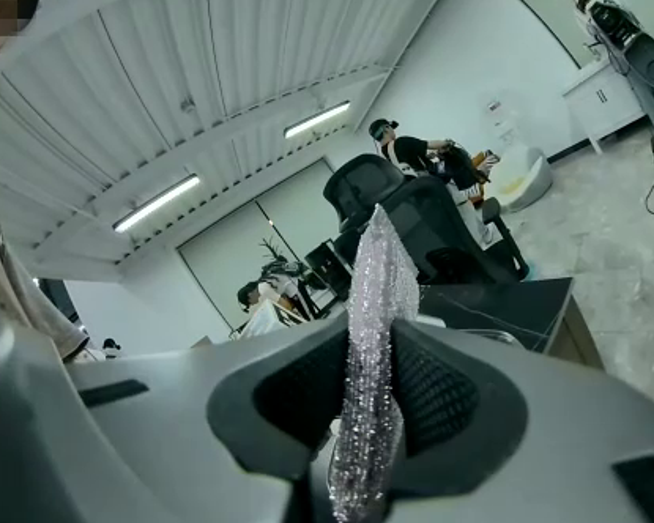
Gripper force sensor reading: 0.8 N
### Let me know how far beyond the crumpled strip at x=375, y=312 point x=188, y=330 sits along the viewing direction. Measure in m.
4.17

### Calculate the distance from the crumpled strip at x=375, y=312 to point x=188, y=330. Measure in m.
5.05

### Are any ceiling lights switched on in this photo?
Yes, they are lit.

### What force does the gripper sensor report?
The gripper force sensor reports 0.8 N.

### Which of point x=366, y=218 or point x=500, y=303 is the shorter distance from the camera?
point x=500, y=303

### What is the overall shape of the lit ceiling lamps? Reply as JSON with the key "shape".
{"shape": "long and narrow"}

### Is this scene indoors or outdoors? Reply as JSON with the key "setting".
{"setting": "indoors"}

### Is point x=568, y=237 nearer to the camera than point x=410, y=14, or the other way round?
point x=568, y=237

